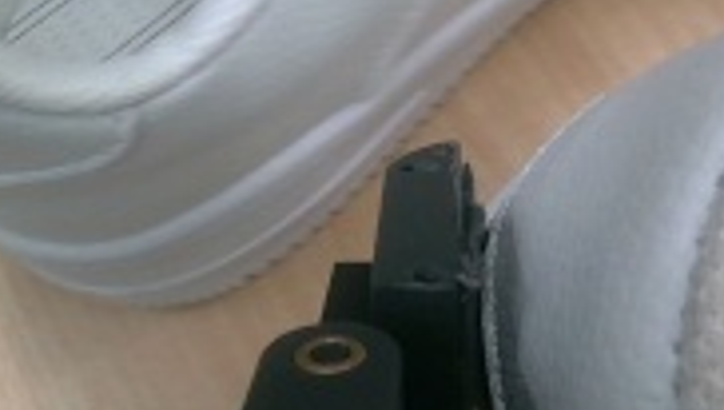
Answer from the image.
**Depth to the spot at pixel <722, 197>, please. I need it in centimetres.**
6.4cm

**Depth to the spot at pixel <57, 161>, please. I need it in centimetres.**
12.5cm

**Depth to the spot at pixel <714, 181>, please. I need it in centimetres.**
6.5cm

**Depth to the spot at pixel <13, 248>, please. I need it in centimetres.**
15.8cm

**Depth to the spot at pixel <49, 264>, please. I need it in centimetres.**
16.3cm

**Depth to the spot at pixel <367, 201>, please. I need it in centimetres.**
18.8cm

